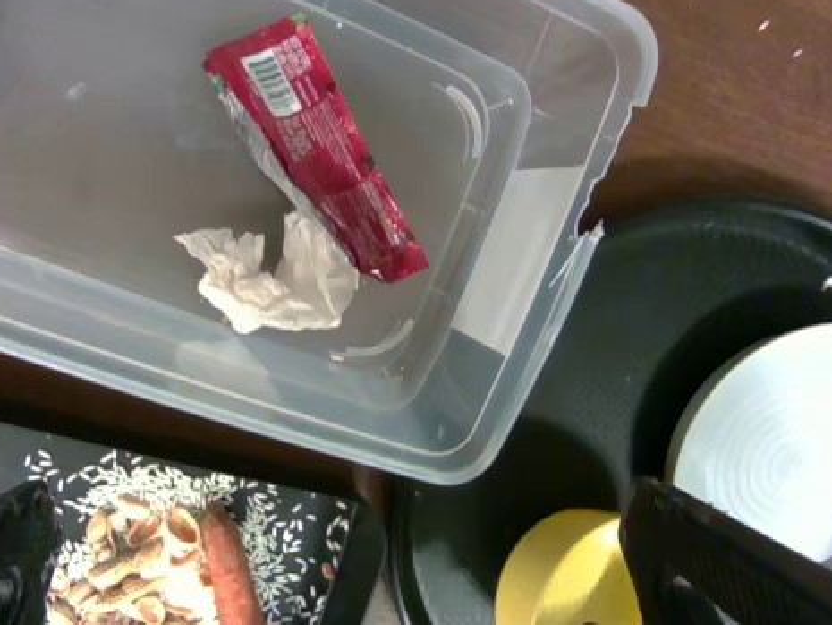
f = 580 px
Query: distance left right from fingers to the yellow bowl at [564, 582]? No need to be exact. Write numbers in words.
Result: One hundred twelve millimetres to the right.
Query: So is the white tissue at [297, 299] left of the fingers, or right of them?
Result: Left.
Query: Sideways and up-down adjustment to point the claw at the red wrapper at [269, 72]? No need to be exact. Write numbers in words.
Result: Thirty-five millimetres to the left; fifty millimetres up.
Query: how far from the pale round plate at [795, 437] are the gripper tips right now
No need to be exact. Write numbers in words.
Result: Three hundred eighty-two millimetres.
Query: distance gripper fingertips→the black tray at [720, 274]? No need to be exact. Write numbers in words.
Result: Three hundred twenty-nine millimetres.
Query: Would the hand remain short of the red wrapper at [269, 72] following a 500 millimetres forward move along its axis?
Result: No.
